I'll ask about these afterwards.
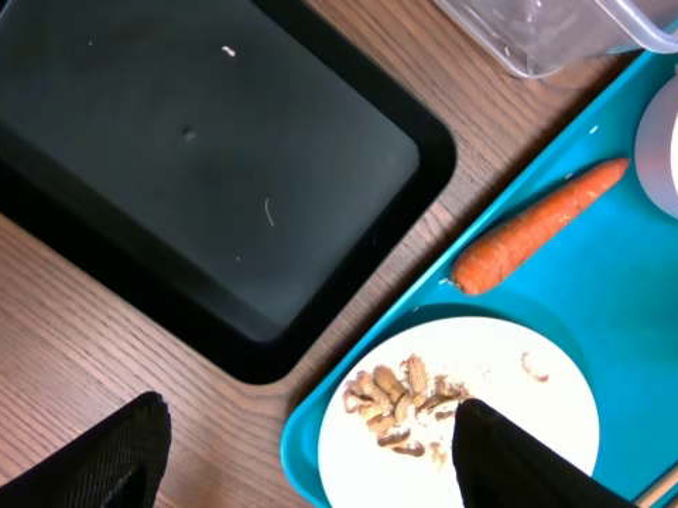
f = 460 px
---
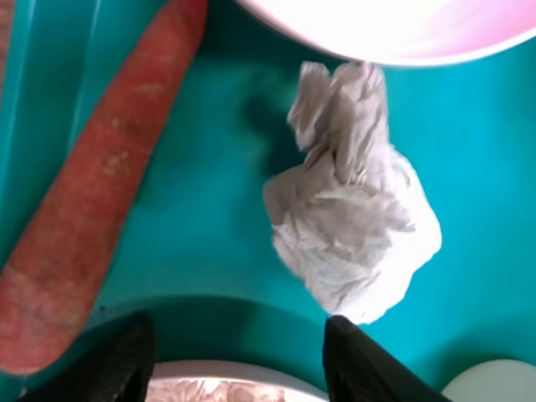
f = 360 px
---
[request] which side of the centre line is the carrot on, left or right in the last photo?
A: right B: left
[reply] B
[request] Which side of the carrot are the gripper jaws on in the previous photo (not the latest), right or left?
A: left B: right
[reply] A
